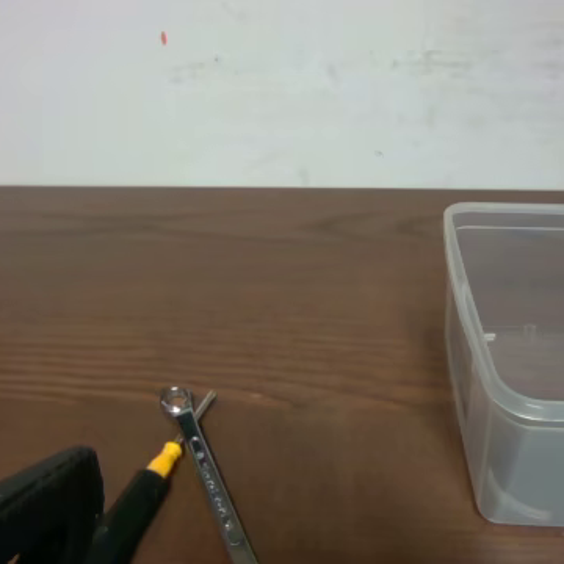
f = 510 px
[request] Would the slim silver wrench seen at (174, 398) have to shift to the right or to the left to be centred horizontally in the shot?
[reply] right
[request] In the image, does the screwdriver seen at (121, 525) appear up or down from the slim silver wrench seen at (174, 398)?
[reply] down
[request] Looking across the image horizontally, which side of the gripper fingers is the screwdriver seen at (121, 525) on?
[reply] left
[request] Would going 4.7 inches forward leave the gripper's fingertips short of the slim silver wrench seen at (174, 398)? True or false?
[reply] true
